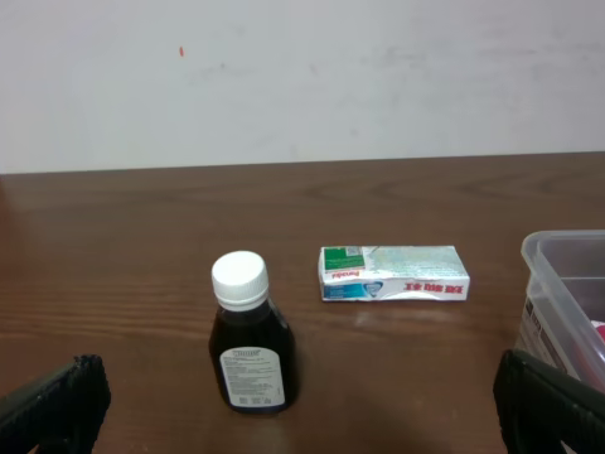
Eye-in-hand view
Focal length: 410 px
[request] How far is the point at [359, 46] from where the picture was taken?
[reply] 0.52 m
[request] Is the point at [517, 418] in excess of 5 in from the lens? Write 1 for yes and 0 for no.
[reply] 0
